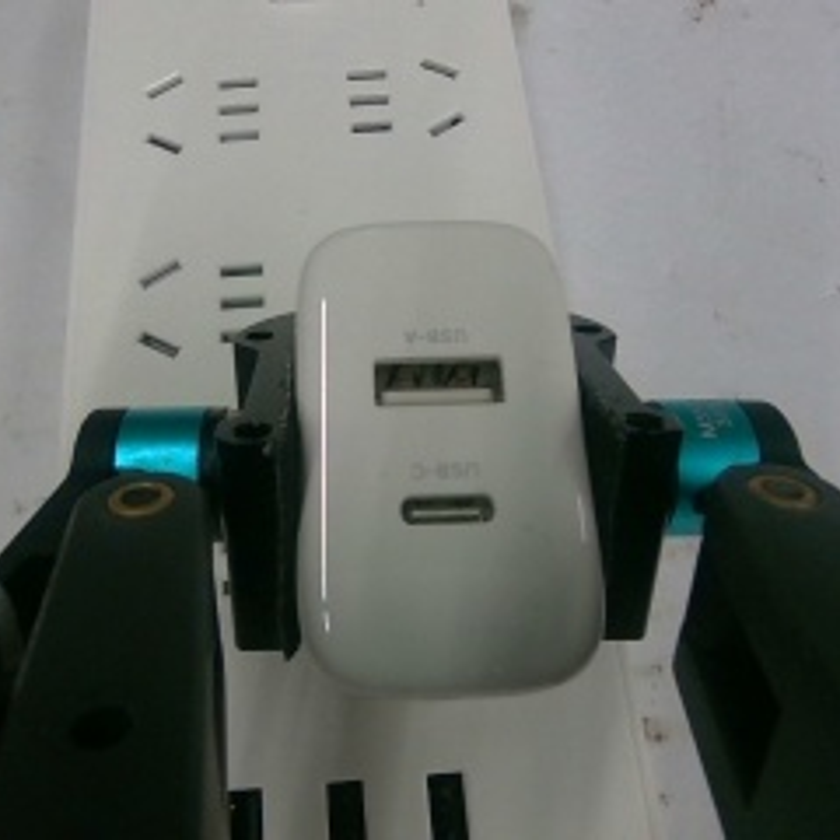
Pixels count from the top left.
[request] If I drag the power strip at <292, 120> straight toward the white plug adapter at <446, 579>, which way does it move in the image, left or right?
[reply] right
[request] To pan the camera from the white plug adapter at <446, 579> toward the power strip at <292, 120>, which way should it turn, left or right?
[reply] left
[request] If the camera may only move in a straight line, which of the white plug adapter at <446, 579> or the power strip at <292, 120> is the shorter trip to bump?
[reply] the white plug adapter
